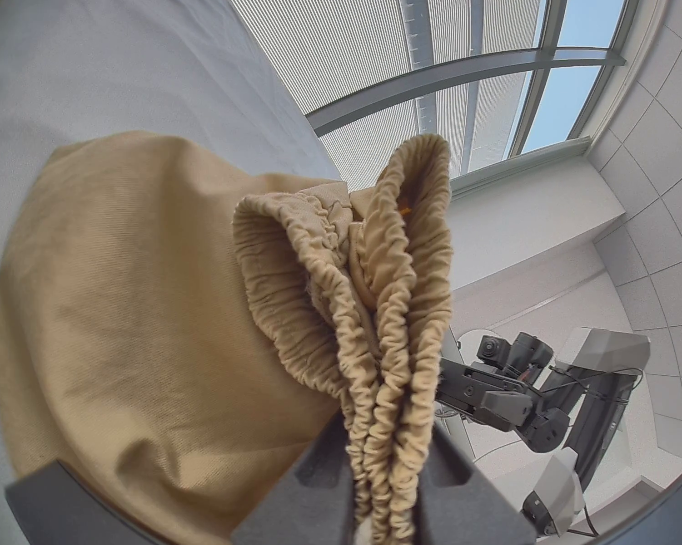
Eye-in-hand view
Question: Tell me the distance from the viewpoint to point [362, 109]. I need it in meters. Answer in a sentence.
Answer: Point [362, 109] sits 1.13 m from the camera.

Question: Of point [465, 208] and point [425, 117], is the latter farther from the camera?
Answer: no

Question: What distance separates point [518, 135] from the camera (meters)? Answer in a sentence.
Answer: Seen from the camera, point [518, 135] lies at a depth of 1.52 m.

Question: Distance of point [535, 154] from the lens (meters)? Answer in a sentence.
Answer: Looking through the camera, point [535, 154] is about 1.56 m away.

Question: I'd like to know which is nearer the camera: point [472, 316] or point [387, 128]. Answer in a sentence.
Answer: Looking at point [472, 316] and point [387, 128], the camera sits closer to point [387, 128].

